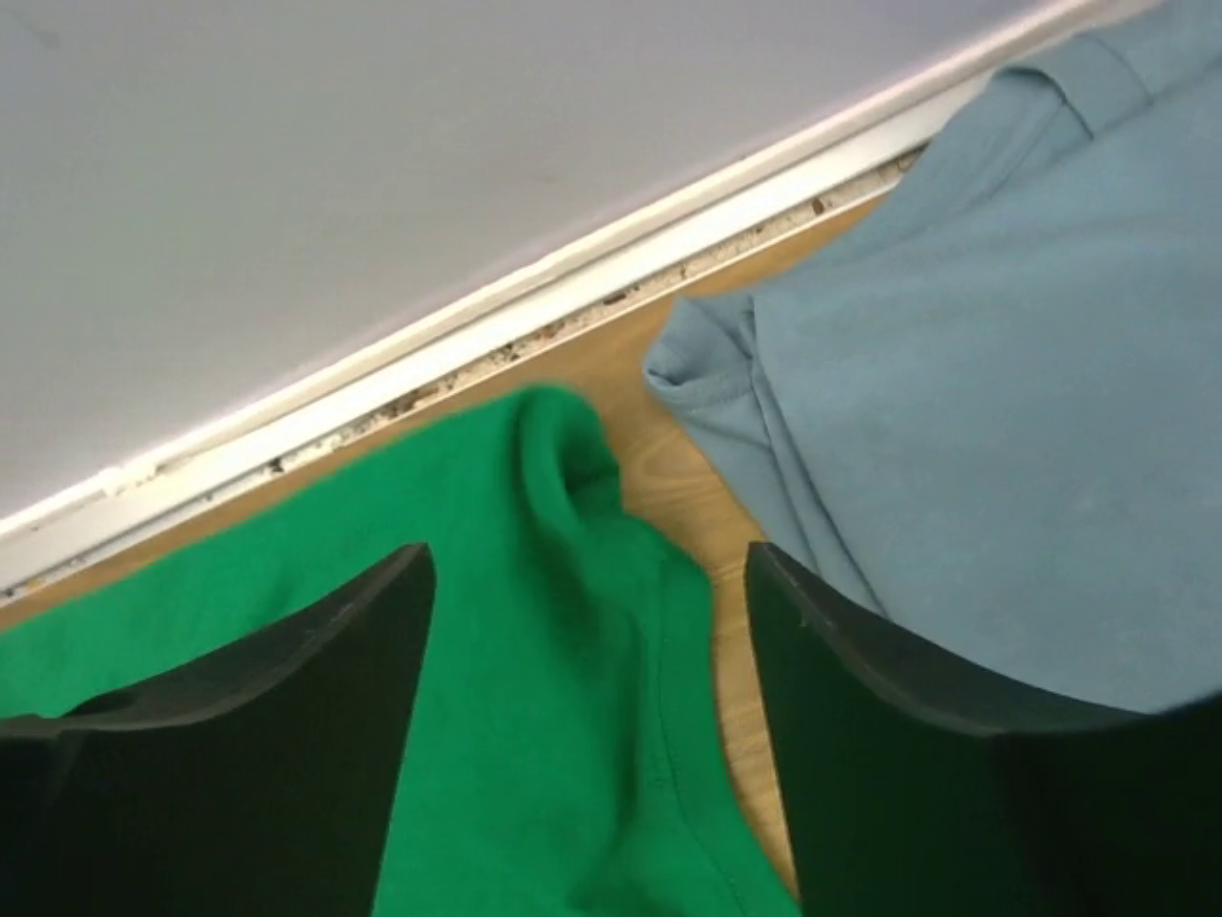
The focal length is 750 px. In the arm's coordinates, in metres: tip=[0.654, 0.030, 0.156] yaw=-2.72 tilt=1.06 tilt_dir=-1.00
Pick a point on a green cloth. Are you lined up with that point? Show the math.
Green cloth: at (566, 784)
Going straight down, the gripper lands at: (688, 574)
Offset right in the image ≈ -0.047 m
Offset up in the image ≈ -0.074 m
Image right, in the arm's axes = (cos(yaw), sin(yaw)) = (cos(-2.72), sin(-2.72)) = (-0.912, -0.409)
Image up, in the arm's axes = (-sin(yaw), cos(yaw)) = (0.409, -0.912)
Move = offset right · image right + offset up · image up = -0.047 · (-0.912, -0.409) + (-0.074) · (0.409, -0.912) = (0.013, 0.087) m
New position = tip + move = (0.654, 0.030) + (0.013, 0.087) = (0.667, 0.117) m
Length of the move = √(0.013² + 0.087²) = 0.088 m
Lined up (within 0.02 m)? 0.088 ≥ 0.02, so no
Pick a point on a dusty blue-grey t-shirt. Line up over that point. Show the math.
Dusty blue-grey t-shirt: at (961, 411)
Going straight down, the gripper lands at: (688, 574)
Offset right in the image ≈ 0.090 m
Offset up in the image ≈ 0.047 m
Image right, in the arm's axes = (cos(yaw), sin(yaw)) = (cos(-2.72), sin(-2.72)) = (-0.912, -0.409)
Image up, in the arm's axes = (-sin(yaw), cos(yaw)) = (0.409, -0.912)
Move = offset right · image right + offset up · image up = 0.090 · (-0.912, -0.409) + 0.047 · (0.409, -0.912) = (-0.063, -0.080) m
New position = tip + move = (0.654, 0.030) + (-0.063, -0.080) = (0.591, -0.050) m
Length of the move = √((-0.063)² + (-0.080)²) = 0.102 m
Lined up before moving (within 0.02 m)? 0.102 ≥ 0.02, so no
